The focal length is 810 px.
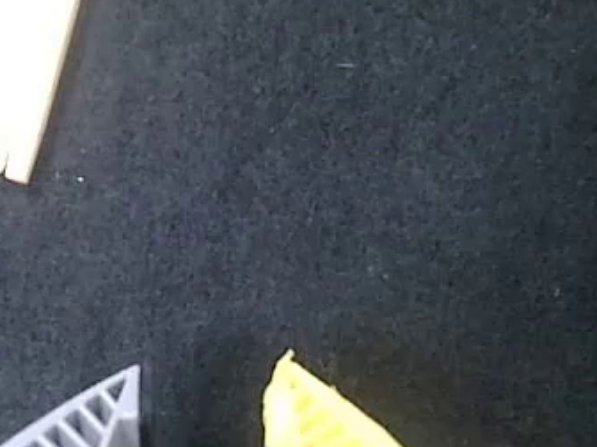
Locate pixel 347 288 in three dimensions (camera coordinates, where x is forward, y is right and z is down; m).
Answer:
(0.145, 0.009, 0.012)

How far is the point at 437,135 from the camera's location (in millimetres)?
153

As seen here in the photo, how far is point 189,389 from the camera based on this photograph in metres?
0.14

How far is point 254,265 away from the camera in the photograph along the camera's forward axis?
0.474ft

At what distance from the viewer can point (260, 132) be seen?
0.15 meters

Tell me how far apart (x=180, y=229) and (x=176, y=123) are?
2.0 centimetres

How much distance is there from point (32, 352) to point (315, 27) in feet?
0.26

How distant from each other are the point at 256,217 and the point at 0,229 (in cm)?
4.6

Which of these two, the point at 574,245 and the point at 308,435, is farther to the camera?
the point at 574,245

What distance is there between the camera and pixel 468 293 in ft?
0.48

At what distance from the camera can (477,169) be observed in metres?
0.15

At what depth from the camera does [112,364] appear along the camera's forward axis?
13.8 cm

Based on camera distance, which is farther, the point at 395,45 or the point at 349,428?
the point at 395,45

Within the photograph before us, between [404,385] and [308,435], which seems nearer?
[308,435]

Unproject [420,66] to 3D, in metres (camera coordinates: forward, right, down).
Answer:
(0.155, 0.022, -0.029)

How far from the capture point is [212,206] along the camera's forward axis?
14.6cm

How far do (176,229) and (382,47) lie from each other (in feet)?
0.17

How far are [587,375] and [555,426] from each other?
0.035ft

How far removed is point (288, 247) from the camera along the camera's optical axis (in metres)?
0.15

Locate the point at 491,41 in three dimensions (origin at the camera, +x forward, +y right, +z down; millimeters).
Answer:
(157, 35, -33)

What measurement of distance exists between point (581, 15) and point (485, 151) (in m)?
0.03
